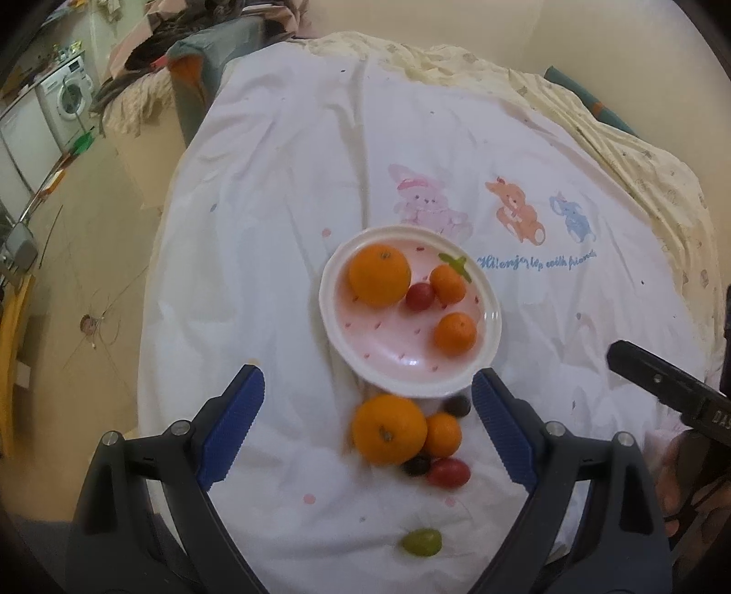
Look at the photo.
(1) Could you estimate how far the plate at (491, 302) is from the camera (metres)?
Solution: 0.303 metres
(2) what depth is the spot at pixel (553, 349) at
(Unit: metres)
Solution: 0.295 metres
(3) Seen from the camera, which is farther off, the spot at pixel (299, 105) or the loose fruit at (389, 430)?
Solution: the spot at pixel (299, 105)
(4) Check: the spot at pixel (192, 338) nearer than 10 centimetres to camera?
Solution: no
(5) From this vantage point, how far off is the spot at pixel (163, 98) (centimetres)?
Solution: 40.8 centimetres
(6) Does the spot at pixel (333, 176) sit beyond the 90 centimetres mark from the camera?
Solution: no
